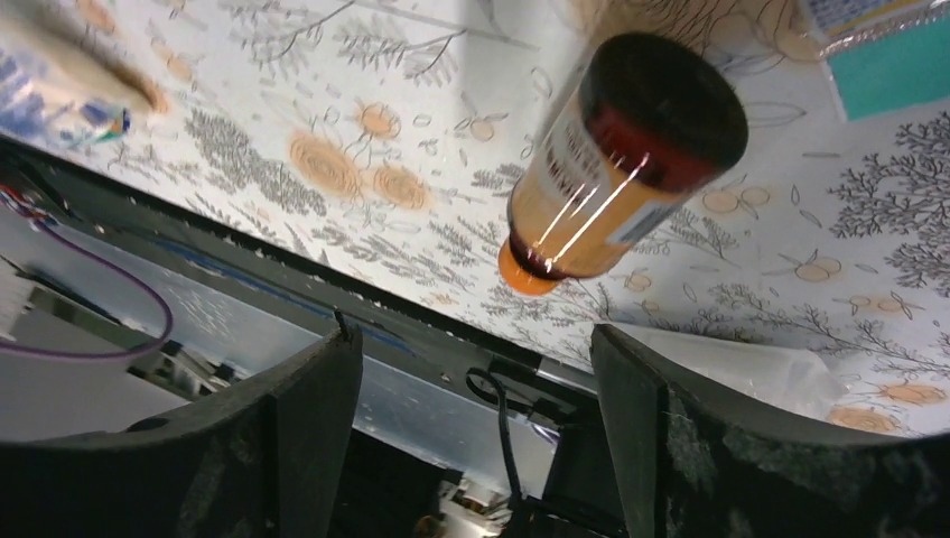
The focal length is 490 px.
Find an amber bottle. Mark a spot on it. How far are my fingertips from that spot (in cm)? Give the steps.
Where the fingertips would meet: at (476, 334), depth ≈ 14.9 cm
Amber bottle: at (616, 168), depth ≈ 11.8 cm
Ahead = object depth − fingertip depth = 11.8 − 14.9 = -3.1 cm
Right of the fingertips ≈ 3.4 cm
Down from the fingertips ≈ -4.4 cm
Straight-line distance = √(ahead² + right² + down²) = √((-3.1)² + 3.4² + (-4.4)²) = 6.4 cm
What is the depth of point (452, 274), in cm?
28.0
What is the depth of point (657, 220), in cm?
13.2
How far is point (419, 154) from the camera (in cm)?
20.8
